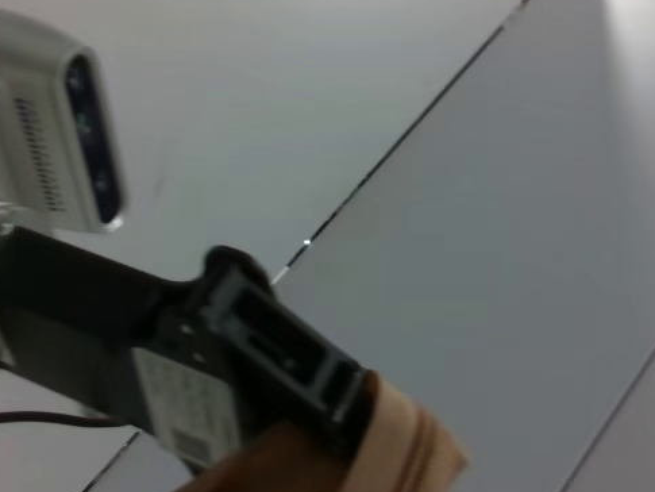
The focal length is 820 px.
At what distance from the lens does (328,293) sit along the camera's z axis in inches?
27.20

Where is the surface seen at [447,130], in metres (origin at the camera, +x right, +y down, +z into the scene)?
(0.112, -0.108, 0.764)

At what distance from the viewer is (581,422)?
0.606m

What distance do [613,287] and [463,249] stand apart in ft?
0.402

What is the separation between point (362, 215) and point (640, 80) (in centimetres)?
29.3

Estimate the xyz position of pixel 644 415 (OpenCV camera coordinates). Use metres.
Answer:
(0.238, 0.127, 0.622)

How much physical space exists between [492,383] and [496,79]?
1.020 ft

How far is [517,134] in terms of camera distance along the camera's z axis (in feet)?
2.470

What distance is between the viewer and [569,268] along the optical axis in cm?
67.6

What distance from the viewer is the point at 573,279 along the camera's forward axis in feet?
2.199

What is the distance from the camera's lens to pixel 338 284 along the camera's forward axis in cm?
69.4

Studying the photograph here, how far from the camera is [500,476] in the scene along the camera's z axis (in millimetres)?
595

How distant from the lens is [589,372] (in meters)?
0.626

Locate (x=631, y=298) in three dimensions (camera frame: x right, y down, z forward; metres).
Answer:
(0.240, 0.041, 0.653)

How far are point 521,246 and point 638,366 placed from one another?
13.3 centimetres

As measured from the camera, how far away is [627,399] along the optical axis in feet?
2.050

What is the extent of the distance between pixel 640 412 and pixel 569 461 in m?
0.075

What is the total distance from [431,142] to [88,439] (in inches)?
15.50
